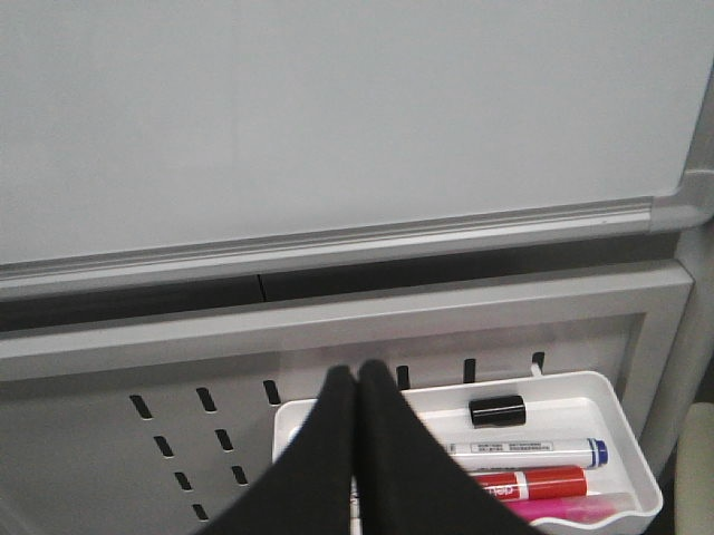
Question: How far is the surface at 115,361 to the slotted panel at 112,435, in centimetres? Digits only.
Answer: 8.5

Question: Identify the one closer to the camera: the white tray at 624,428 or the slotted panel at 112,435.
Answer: white tray

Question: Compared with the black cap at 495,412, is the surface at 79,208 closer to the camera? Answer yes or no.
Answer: yes

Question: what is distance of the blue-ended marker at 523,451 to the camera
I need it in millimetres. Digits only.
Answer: 303

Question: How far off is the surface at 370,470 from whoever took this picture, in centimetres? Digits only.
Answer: 8.3

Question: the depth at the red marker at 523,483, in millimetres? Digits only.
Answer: 288

